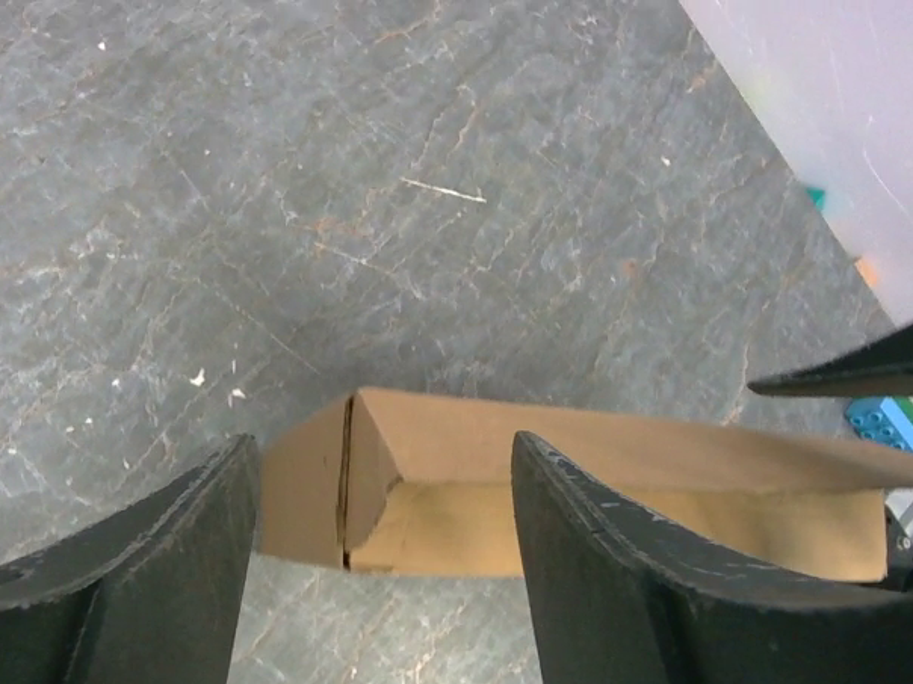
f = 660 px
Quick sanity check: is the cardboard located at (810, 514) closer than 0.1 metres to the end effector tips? No
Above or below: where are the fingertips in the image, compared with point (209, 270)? Below
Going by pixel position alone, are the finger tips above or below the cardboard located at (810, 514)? Above
